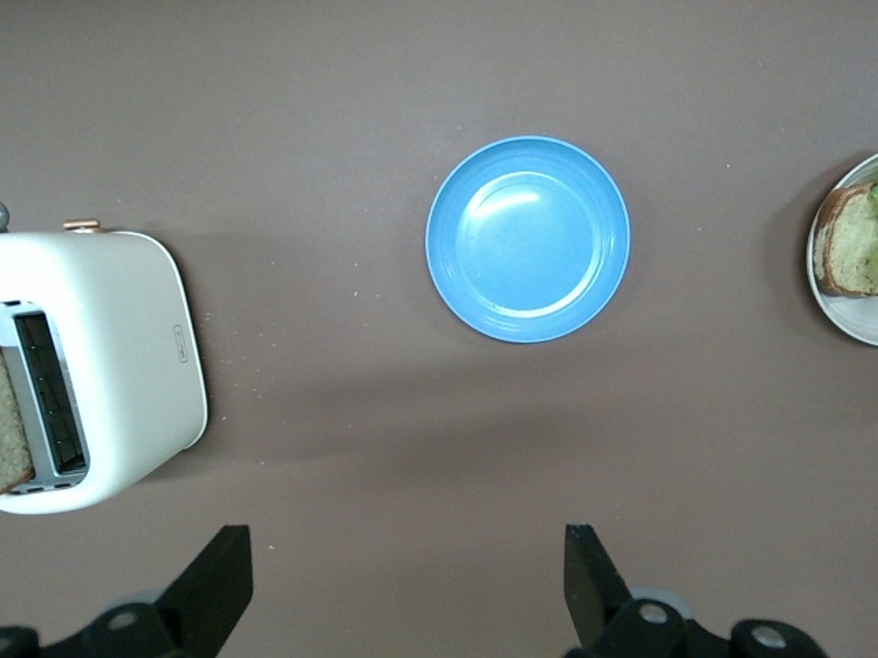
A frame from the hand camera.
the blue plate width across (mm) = 198
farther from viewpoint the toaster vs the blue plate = blue plate
